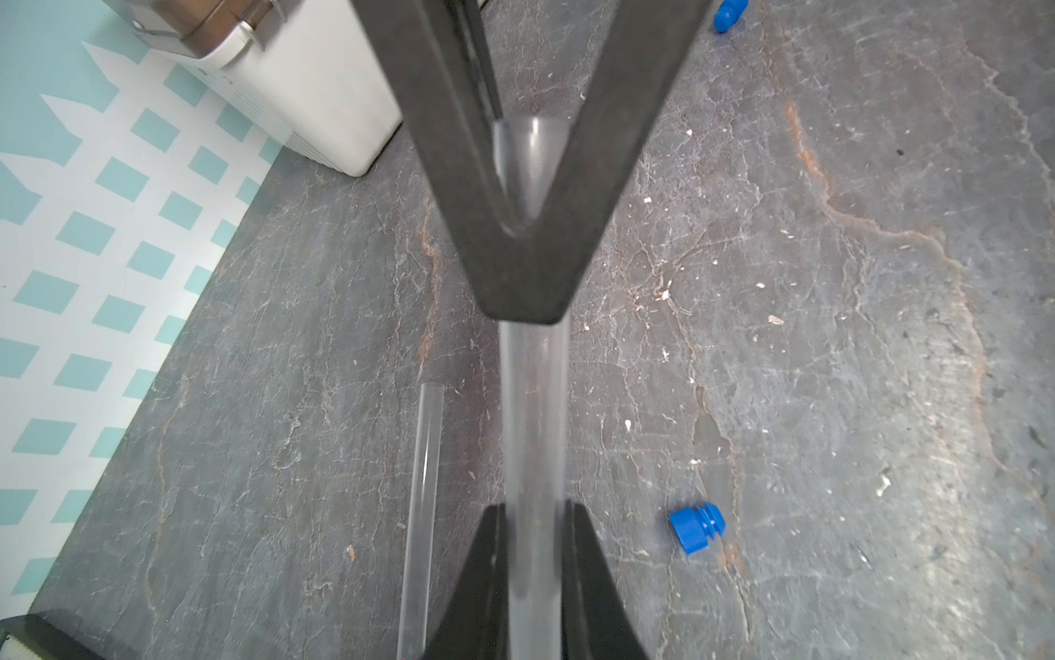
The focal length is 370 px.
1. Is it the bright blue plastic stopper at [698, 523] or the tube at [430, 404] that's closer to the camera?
bright blue plastic stopper
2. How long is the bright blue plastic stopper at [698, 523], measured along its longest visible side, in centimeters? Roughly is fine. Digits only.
2
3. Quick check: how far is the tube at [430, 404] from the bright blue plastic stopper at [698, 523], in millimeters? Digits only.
167
